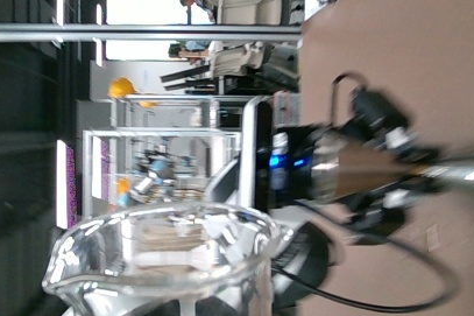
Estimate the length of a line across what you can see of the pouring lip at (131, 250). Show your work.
Real size ≈ 5.9 cm
Endpoints: (51, 255), (280, 242)
Size in pixels = sqrt((280 - 51)^2 + (255 - 242)^2) = 229 px
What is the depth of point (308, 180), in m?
0.376
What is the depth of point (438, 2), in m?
0.632
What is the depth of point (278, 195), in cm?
38.4
